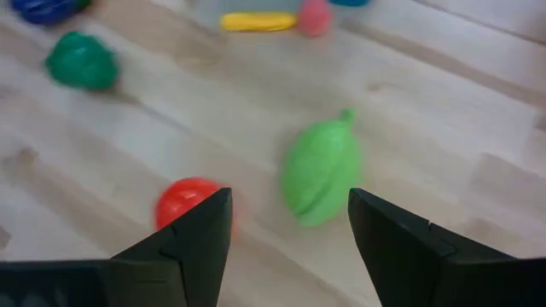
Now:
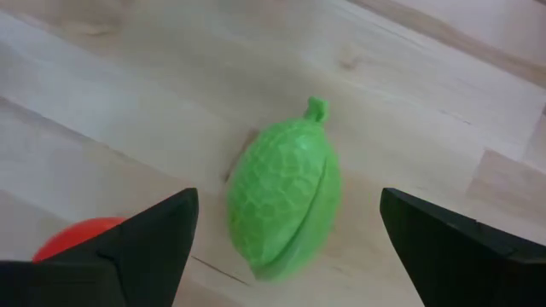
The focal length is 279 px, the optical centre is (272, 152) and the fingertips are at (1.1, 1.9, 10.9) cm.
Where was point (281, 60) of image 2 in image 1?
[324, 84]
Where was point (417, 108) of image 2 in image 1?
[427, 120]
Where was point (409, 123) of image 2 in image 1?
[420, 130]
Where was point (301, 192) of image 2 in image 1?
[325, 170]
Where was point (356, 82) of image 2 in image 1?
[379, 100]
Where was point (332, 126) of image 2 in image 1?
[359, 130]
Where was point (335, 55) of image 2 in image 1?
[365, 82]
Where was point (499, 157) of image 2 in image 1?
[497, 159]
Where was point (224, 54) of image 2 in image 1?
[284, 79]
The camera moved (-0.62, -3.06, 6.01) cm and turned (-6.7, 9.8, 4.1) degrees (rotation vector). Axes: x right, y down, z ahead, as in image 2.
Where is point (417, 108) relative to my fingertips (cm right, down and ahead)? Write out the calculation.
Same point in image 1: (427, 120)
Lens distortion: small
Without the rotation = (427, 120) rotated by (6.7, -9.8, -4.1) degrees = (368, 81)
Shift in x = 368 - 417 = -49 px
Pixels from centre = 368 - 272 = 96 px
Depth = (focal length · move right - pixels from centre · move ahead) / shift = (279 · (-0.62) - 96 · 6.01) / (-49) = (-172.98 - 576.96) / (-49) = -749.94 / (-49) = 15.3 cm
Right of the camera = (x - centre x) · depth / focal length = (417 - 272) · 15.3 / 279 = 8.0 cm
Down from the camera = (y - centre y) · depth / focal length = (108 - 152) · 15.3 / 279 = -2.4 cm
Offset = (right, down, depth) - fingertips = (8.0, -2.4, 15.3) - (1.1, 1.9, 10.9) = (6.9, -4.3, 4.4) cm
Between the fingers? no
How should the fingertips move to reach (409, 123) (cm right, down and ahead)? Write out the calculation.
Same point in image 1: (420, 130)
Lens distortion: small
Without the rotation = (420, 130) rotated by (6.7, -9.8, -4.1) degrees = (362, 91)
Shift in x = 362 - 409 = -47 px
Pixels from centre = 362 - 272 = 90 px
Depth = (focal length · move right - pixels from centre · move ahead) / shift = (279 · (-0.62) - 90 · 6.01) / (-47) = (-172.98 - 540.9) / (-47) = -713.88 / (-47) = 15.2 cm
Right of the camera = (x - centre x) · depth / focal length = (409 - 272) · 15.2 / 279 = 7.5 cm
Down from the camera = (y - centre y) · depth / focal length = (123 - 152) · 15.2 / 279 = -1.6 cm
Offset = (right, down, depth) - fingertips = (7.5, -1.6, 15.2) - (1.1, 1.9, 10.9) = (6.4, -3.5, 4.3) cm
Between the fingers? no
